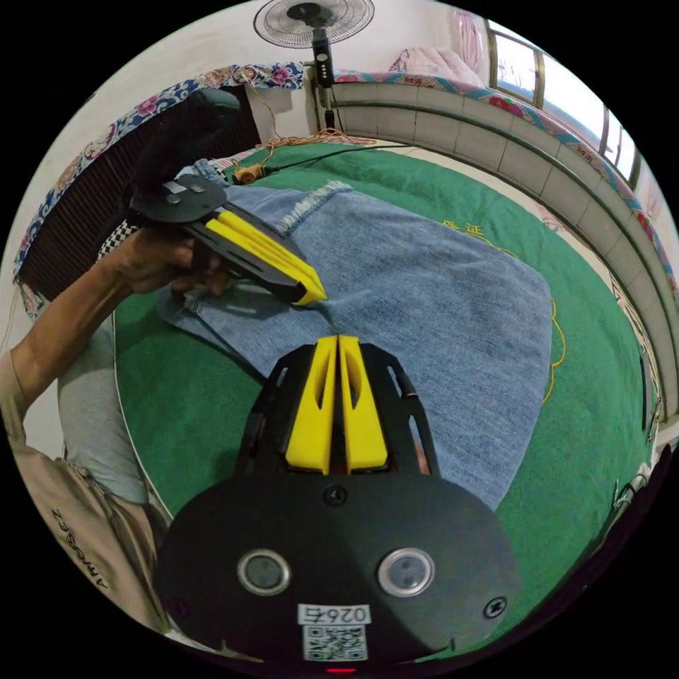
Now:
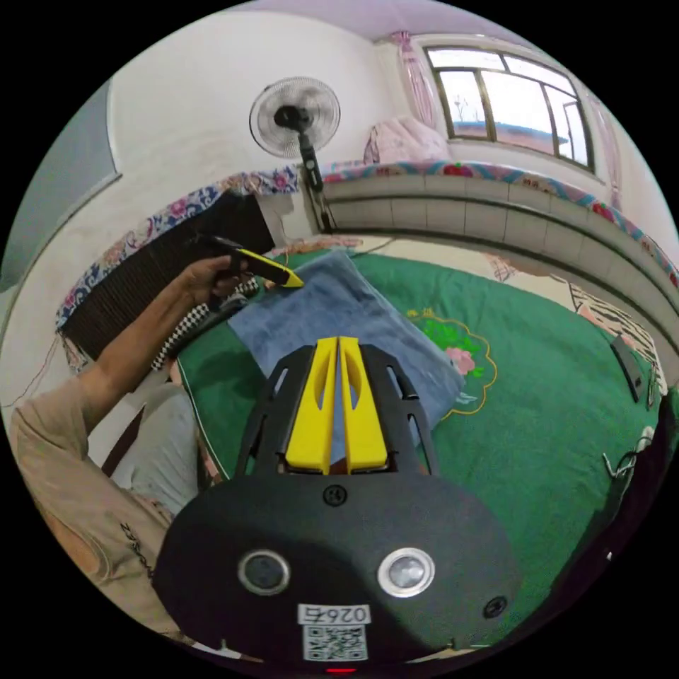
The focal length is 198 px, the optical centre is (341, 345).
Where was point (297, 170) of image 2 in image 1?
[304, 68]
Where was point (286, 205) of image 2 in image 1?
[283, 102]
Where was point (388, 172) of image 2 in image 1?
[419, 83]
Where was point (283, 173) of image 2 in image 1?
[286, 68]
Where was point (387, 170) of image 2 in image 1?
[418, 81]
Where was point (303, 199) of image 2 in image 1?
[305, 98]
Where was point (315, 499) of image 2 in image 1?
on the gripper
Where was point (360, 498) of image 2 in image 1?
on the gripper
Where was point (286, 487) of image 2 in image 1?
on the gripper
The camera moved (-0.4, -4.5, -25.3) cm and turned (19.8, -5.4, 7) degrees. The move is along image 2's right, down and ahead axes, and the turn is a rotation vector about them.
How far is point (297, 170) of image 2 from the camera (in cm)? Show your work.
Match in image 1: (304, 68)
Lens distortion: too large to triangulate
Depth by eye ~ 143.7 cm
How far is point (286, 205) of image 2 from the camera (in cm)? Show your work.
Match in image 1: (283, 102)
Lens distortion: too large to triangulate
Depth by eye ~ 160.4 cm
